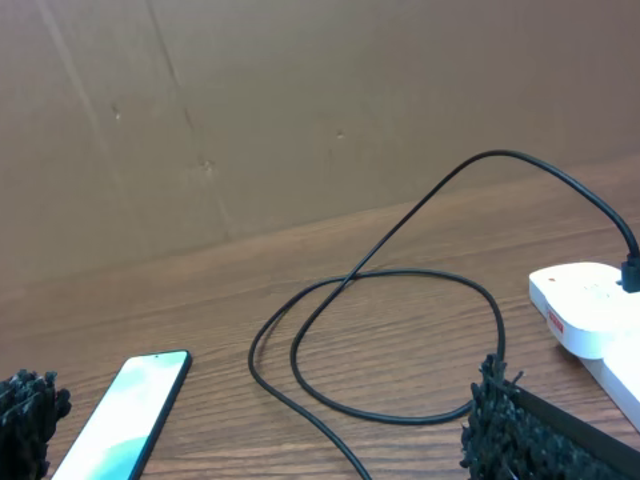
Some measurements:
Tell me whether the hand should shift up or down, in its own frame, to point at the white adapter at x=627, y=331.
You'd move down.
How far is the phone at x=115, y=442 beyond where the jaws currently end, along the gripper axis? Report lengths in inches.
Still 7.0 inches.
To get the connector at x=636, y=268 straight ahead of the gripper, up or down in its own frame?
You'd move down.
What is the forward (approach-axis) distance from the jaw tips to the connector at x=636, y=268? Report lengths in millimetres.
157 millimetres.
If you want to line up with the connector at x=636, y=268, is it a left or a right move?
Right, as far as I can tell.
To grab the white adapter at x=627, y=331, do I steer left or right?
Right, that's it.
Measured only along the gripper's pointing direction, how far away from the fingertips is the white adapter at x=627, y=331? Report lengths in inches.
Around 5.5 inches forward.
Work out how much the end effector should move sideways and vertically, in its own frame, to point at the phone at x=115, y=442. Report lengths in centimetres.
The gripper should go 12.4 centimetres left and 22.5 centimetres down.
